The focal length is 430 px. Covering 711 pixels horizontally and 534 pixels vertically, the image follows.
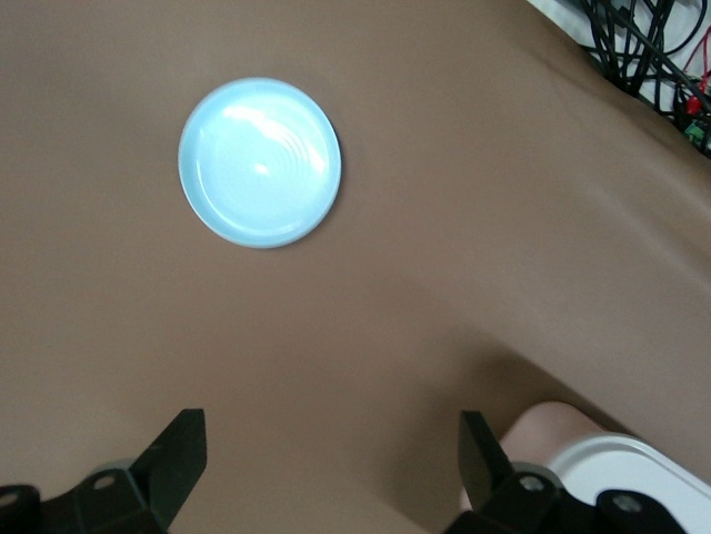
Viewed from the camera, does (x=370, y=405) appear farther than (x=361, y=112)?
Yes

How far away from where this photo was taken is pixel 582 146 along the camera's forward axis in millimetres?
489

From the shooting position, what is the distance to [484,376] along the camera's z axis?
1.729ft

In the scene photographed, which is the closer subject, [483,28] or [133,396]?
[483,28]

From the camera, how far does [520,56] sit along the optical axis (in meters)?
0.48

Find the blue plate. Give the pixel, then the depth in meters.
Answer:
(261, 161), 0.498 meters

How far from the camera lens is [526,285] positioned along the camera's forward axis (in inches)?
20.13

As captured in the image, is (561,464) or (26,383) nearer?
(561,464)

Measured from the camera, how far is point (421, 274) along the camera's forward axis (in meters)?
0.51

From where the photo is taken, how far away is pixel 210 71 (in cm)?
49.3

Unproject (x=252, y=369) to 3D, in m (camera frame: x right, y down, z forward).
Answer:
(-0.132, 0.122, 0.536)

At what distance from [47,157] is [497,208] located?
0.54m

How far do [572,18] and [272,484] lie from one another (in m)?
0.66

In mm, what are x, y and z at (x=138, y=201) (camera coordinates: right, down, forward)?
(-265, -84, 514)

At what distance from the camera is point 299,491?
1.818ft

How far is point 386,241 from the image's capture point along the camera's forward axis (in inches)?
20.11

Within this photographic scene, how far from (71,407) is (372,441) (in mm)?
390

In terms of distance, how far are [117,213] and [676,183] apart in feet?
2.15
